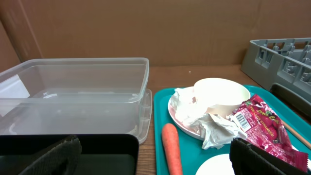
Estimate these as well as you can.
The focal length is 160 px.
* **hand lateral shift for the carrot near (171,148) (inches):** 1.0 right
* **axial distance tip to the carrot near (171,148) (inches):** 4.7
